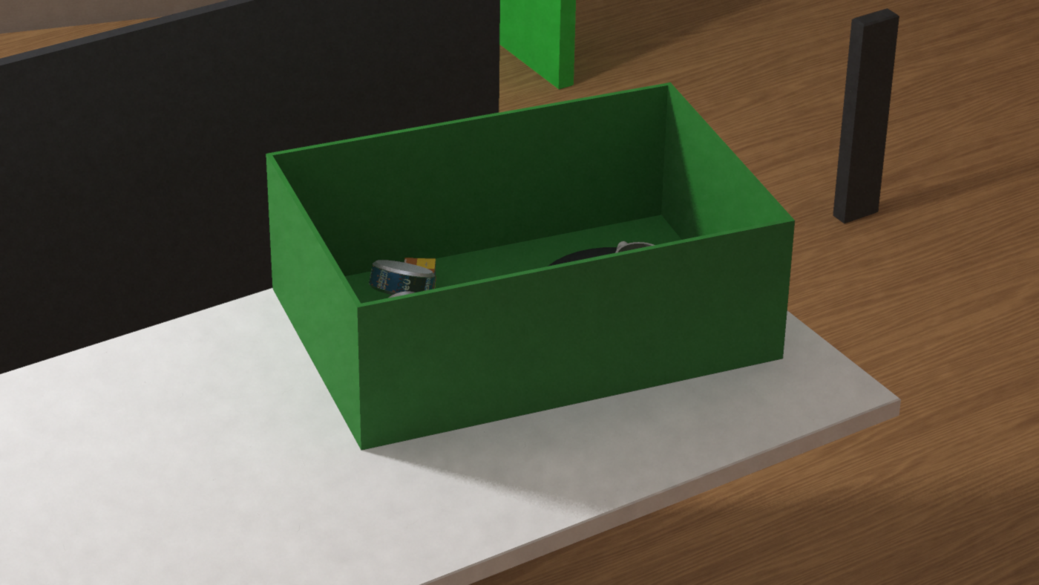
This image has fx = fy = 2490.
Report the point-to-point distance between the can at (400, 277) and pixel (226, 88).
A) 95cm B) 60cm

B) 60cm

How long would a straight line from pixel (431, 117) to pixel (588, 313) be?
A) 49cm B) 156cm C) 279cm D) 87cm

D) 87cm

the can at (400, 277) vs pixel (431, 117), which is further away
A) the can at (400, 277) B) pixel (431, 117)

B) pixel (431, 117)

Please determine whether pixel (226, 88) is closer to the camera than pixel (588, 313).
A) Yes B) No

B) No

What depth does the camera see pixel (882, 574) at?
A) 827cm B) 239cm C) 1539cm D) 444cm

D) 444cm

